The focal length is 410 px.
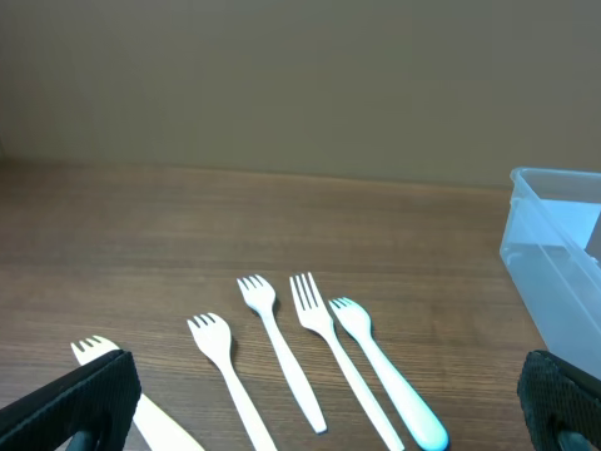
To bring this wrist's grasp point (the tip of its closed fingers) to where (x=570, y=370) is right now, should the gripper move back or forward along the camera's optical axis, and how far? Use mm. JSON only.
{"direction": "back", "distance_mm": 19}

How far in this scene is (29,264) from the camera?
42.1 centimetres

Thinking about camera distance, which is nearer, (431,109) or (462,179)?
(431,109)

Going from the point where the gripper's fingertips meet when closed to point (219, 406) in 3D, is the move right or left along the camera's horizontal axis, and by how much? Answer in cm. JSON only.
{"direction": "left", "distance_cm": 6.1}

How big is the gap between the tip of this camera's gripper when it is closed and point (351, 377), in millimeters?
220

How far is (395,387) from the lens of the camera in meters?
0.29

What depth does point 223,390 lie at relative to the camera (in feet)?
0.96

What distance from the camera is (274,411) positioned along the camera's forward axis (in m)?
0.28

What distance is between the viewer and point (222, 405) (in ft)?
0.92

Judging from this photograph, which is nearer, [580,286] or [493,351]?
[580,286]

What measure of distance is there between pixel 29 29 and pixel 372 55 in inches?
18.48

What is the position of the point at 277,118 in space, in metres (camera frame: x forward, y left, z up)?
(0.595, 0.032, 0.155)

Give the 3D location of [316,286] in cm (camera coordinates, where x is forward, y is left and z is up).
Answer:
(39.1, -1.6, -5.8)

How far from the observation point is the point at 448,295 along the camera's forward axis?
1.253ft

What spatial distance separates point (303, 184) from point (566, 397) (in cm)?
53.2

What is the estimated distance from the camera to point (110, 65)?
0.59 m

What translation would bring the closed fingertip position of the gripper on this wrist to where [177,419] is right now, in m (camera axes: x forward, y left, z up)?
(0.178, 0.087, -0.094)

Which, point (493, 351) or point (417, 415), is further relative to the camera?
point (493, 351)

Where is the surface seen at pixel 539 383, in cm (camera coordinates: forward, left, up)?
(8.3, -5.2, -3.4)

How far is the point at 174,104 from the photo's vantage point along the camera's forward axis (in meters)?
0.60

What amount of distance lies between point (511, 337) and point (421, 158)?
327 millimetres

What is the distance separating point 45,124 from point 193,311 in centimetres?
46.7

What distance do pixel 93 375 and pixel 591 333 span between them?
0.31 meters

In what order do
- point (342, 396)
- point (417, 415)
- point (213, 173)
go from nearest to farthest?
point (417, 415) → point (342, 396) → point (213, 173)

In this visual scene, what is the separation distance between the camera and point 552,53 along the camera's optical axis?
0.50 metres

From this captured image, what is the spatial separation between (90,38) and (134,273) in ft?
1.20

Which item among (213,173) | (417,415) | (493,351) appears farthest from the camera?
(213,173)
